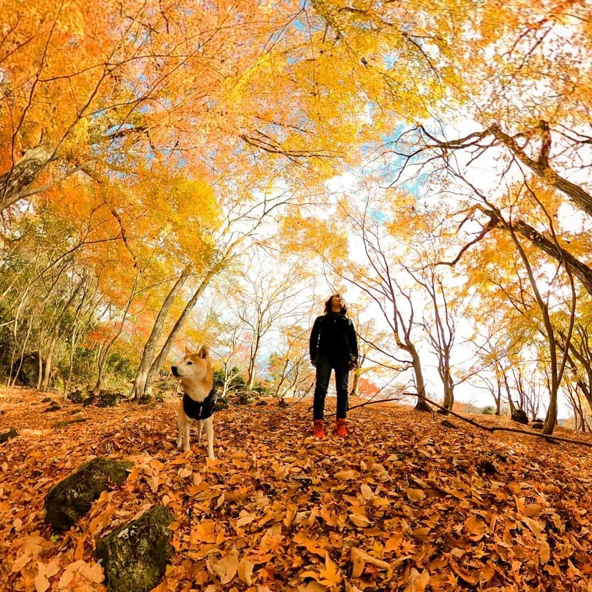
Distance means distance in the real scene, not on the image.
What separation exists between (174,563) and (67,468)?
232cm

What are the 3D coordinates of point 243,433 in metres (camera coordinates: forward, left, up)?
(4.70, 0.79, -2.08)

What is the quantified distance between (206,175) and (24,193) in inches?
208

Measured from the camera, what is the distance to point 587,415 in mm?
24734

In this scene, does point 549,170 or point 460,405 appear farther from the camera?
point 460,405

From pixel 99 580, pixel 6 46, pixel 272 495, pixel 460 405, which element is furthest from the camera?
pixel 460 405

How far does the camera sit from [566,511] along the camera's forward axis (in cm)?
268

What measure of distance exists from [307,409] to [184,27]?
808 cm

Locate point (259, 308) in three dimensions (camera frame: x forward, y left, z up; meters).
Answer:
(16.11, 1.88, -0.67)

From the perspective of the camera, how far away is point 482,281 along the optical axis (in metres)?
10.1

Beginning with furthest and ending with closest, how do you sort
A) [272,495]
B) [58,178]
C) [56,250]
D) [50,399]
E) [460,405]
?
[460,405] > [56,250] > [50,399] > [58,178] > [272,495]

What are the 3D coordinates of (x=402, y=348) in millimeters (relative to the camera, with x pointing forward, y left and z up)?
(9086, -3109, -1542)

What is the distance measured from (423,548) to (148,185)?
31.0 feet

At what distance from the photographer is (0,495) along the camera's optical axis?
3309 mm

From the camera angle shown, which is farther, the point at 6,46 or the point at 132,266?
the point at 132,266

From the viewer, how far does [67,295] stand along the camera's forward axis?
16.0m

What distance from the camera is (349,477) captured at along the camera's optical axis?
3080mm

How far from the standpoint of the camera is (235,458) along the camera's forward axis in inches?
143

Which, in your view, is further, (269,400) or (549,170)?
(269,400)

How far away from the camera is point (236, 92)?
6520 mm

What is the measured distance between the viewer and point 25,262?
1311 cm

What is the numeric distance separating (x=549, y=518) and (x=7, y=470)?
5860mm

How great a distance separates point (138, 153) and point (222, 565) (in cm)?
978
